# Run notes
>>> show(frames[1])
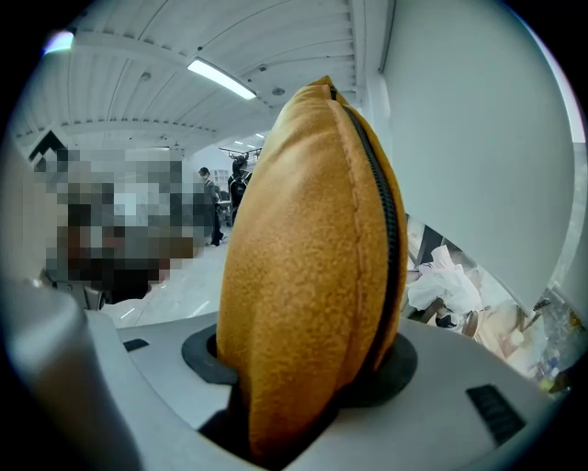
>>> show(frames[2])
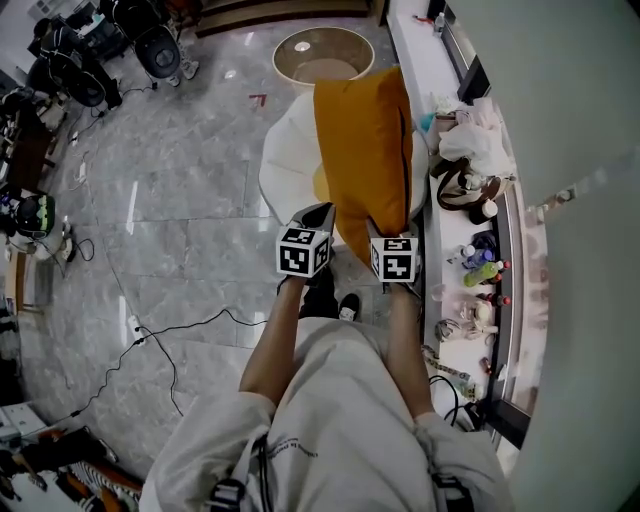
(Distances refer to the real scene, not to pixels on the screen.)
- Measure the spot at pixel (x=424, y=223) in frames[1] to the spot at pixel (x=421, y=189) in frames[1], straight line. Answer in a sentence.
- The spot at pixel (x=424, y=223) in frames[1] and the spot at pixel (x=421, y=189) in frames[1] are 25.1 cm apart.
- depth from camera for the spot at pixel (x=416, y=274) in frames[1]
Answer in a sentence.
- In camera coordinates, the spot at pixel (x=416, y=274) in frames[1] has a depth of 52.2 cm.
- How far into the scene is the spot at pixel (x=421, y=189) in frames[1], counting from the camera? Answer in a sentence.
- The camera is separated from the spot at pixel (x=421, y=189) in frames[1] by 75.1 cm.
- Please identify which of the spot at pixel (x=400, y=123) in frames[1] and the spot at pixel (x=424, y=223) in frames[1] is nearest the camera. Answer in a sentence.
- The spot at pixel (x=400, y=123) in frames[1] and the spot at pixel (x=424, y=223) in frames[1] differ in depth, and the closer of them is the spot at pixel (x=424, y=223) in frames[1].
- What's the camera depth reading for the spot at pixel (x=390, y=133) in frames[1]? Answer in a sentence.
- Looking through the camera, the spot at pixel (x=390, y=133) in frames[1] is about 123.6 cm away.
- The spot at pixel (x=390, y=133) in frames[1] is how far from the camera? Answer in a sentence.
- The camera depth at the spot at pixel (x=390, y=133) in frames[1] is 124.1 cm.
